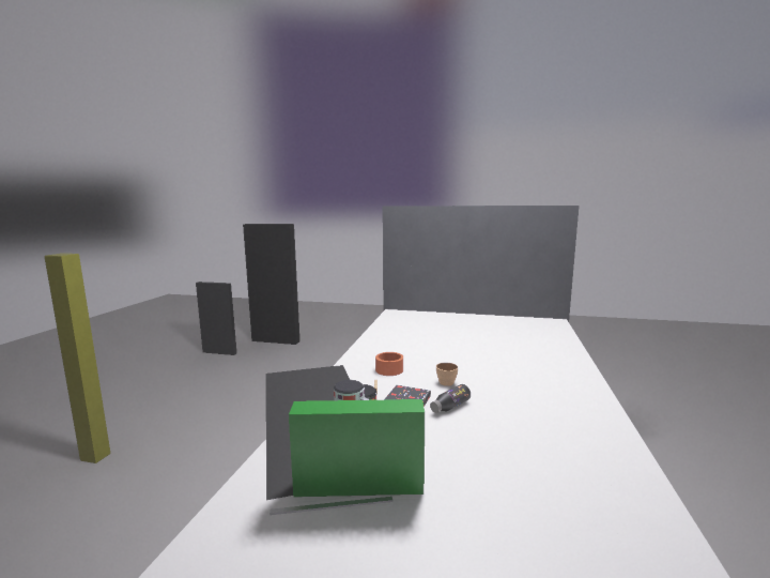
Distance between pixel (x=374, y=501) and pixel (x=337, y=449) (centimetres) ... 12.1
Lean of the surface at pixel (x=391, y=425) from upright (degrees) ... 0
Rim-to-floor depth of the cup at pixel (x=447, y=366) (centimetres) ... 4.9
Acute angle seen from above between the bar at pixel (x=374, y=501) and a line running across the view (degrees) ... 8
